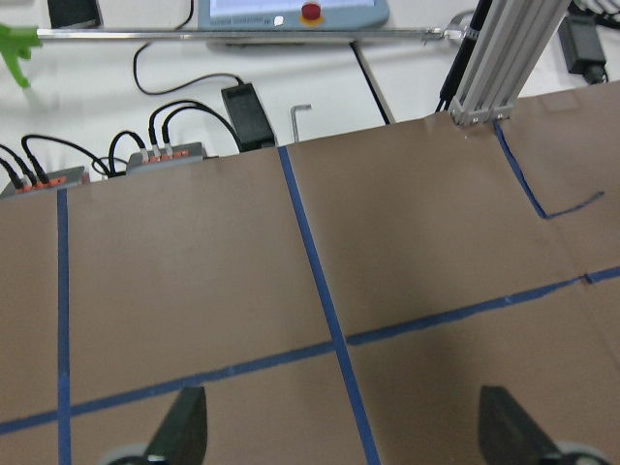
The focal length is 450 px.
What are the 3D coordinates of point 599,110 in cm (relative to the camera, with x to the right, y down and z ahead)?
(34.9, -15.1, 54.6)

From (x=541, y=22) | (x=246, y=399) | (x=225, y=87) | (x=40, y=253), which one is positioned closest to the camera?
(x=246, y=399)

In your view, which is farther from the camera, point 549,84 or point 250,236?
point 549,84

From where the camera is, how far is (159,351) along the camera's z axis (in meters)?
0.400

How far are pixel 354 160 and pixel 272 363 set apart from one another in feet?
0.781

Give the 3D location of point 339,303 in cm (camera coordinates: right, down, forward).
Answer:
(2.6, 6.5, 42.4)

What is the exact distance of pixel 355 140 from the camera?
515 mm

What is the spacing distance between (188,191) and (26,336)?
0.661 ft

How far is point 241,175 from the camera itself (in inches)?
19.29

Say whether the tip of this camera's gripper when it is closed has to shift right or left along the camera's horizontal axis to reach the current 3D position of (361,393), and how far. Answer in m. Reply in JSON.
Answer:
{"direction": "right", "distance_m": 0.030}

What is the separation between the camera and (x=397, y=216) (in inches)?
18.49

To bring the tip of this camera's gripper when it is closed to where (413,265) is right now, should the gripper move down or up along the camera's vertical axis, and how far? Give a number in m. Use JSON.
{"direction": "up", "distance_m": 0.026}

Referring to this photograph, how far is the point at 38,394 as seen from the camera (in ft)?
1.250

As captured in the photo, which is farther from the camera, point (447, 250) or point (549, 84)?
point (549, 84)

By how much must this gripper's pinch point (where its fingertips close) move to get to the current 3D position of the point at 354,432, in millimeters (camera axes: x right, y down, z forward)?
(22, 106, 211)

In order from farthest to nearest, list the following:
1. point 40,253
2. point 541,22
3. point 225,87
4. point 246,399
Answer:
point 225,87
point 40,253
point 541,22
point 246,399

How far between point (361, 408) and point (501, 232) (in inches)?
8.99

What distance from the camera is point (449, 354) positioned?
40.3 cm

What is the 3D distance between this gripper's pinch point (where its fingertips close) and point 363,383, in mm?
243

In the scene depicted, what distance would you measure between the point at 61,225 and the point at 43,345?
0.124 metres

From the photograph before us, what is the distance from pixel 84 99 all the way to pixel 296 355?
497 millimetres

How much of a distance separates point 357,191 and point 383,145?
0.229 ft

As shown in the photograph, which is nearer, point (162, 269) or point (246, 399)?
point (246, 399)

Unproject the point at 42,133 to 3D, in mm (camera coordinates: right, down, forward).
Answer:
(-368, -138, 611)

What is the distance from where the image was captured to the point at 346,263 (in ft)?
1.455

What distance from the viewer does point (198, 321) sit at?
1.356 ft

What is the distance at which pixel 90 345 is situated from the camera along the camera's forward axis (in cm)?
40.1
